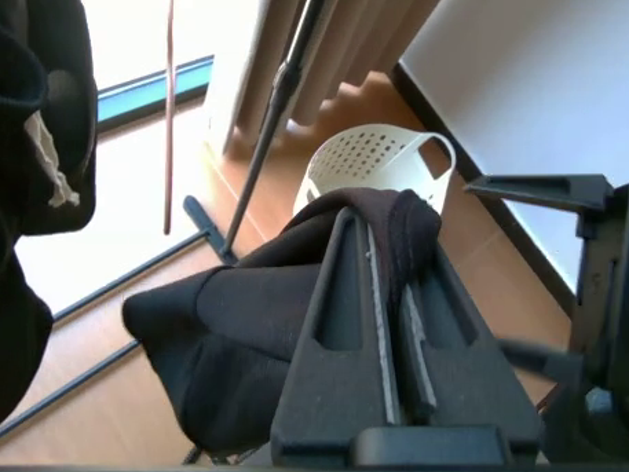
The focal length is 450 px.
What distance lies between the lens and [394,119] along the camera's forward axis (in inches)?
67.11

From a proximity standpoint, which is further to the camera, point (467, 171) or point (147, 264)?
point (467, 171)

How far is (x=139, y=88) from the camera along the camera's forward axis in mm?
1411

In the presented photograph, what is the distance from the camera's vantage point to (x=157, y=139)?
1.403 meters

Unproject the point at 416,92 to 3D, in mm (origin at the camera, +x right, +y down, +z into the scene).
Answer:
(390, -547, 1682)

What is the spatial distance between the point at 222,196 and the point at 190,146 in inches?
7.73

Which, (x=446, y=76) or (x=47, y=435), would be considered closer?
(x=47, y=435)

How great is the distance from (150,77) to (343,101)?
2.174 ft

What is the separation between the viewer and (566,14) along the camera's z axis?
45.38 inches

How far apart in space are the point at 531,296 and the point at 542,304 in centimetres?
5.0

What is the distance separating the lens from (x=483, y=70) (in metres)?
1.415

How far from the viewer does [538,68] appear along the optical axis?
50.06 inches

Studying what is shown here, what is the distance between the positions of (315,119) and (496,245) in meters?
0.793

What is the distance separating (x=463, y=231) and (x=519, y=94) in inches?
19.71

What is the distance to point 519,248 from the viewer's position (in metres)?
1.601

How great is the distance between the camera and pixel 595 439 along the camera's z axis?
0.493 metres

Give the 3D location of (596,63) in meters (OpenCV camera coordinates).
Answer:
(0.760, -0.465, 1.146)

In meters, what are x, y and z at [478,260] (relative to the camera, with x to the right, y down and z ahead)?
(0.583, 0.088, 1.556)

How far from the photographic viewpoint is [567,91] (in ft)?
4.056

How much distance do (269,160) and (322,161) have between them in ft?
1.024

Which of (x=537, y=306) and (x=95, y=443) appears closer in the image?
(x=95, y=443)
